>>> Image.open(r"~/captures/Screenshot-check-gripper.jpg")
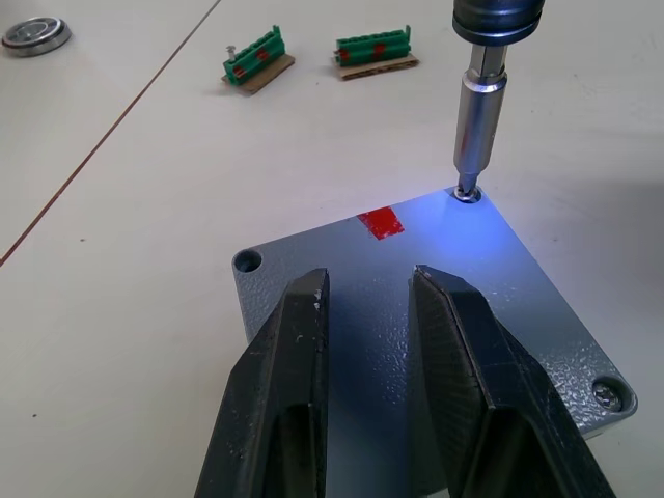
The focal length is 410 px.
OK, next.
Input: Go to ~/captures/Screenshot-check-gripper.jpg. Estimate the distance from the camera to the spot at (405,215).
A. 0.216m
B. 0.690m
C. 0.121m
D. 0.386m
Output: C.
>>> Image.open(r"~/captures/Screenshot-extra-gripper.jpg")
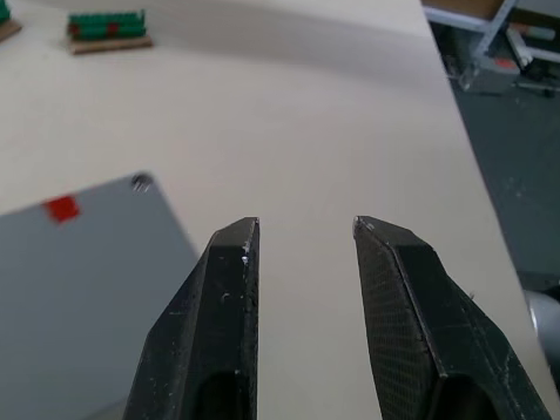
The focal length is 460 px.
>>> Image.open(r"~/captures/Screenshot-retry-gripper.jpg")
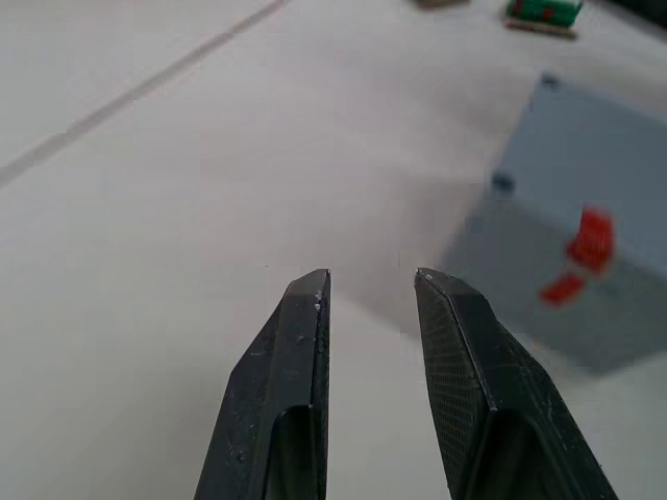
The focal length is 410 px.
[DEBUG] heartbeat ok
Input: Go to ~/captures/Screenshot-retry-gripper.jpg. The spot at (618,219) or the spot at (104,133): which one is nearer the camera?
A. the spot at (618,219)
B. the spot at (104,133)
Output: A.
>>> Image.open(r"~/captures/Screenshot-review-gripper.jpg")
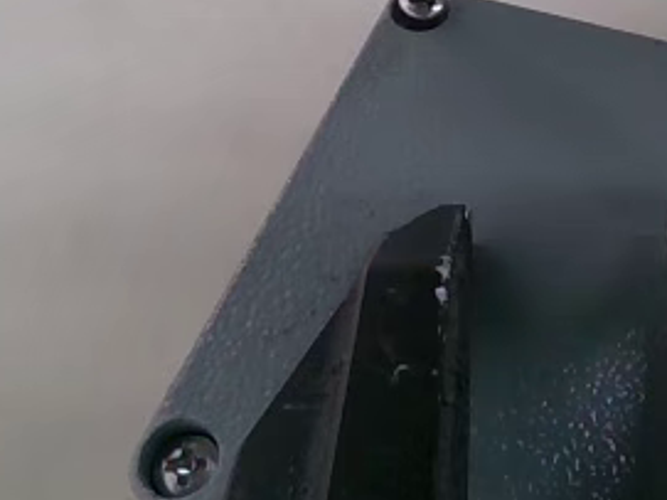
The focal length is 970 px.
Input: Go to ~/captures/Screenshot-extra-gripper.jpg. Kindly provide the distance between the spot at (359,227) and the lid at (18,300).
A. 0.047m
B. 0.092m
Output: B.
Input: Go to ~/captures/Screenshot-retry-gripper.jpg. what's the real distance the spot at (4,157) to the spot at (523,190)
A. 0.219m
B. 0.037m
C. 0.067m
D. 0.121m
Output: A.
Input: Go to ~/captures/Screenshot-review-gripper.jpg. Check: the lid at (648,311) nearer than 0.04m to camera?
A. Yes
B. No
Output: B.
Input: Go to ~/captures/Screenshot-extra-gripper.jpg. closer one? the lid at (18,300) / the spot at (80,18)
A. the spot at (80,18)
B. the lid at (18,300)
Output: B.
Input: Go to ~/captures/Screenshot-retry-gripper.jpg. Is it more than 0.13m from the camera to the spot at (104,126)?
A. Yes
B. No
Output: A.
